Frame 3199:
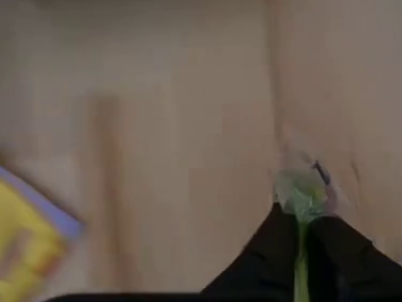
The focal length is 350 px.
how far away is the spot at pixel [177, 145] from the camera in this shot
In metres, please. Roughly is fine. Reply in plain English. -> 0.16 m.
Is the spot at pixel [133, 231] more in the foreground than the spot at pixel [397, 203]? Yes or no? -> no
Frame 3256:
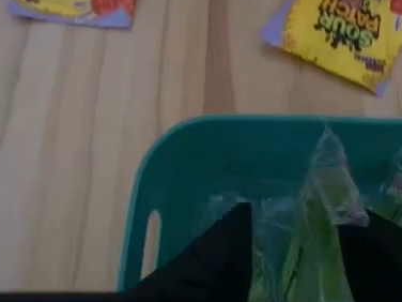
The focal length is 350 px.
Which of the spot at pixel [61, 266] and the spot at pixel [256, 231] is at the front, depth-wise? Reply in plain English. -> The spot at pixel [256, 231], it seems.
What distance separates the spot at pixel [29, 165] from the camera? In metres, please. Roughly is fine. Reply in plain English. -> Looks like 0.21 m.
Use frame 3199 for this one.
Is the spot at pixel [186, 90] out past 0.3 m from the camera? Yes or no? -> no
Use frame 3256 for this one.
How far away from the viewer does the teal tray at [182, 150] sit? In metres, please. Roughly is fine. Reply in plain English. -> Maybe 0.14 m.
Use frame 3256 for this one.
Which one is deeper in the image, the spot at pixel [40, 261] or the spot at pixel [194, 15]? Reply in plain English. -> The spot at pixel [194, 15] is further.
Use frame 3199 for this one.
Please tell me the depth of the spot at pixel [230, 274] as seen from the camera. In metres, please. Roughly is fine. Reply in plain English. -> The camera is 0.06 m from the spot at pixel [230, 274].
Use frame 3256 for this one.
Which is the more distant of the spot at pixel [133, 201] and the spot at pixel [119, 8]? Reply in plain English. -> the spot at pixel [119, 8]
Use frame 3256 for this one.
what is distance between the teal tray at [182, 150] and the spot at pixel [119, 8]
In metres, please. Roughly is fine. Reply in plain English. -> That's roughly 0.13 m.
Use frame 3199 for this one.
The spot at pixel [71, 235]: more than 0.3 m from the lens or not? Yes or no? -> no
